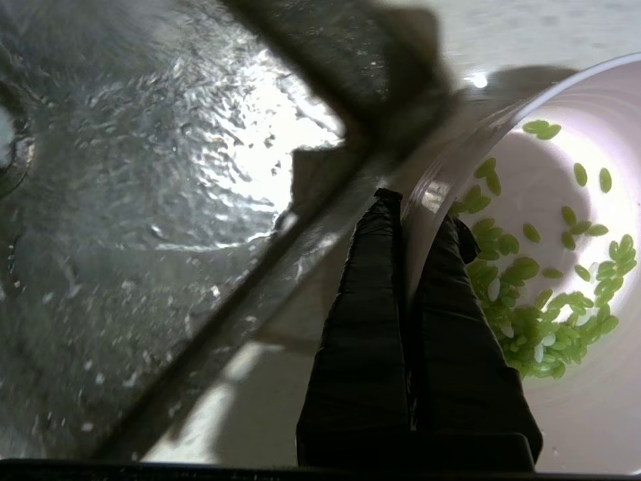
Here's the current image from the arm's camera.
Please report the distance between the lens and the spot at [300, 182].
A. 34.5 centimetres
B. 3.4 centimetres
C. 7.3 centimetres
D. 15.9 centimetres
D
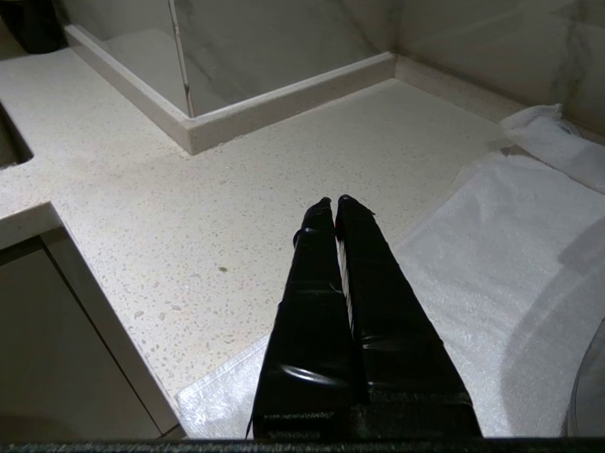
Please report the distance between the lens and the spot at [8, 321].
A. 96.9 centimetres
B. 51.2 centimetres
B
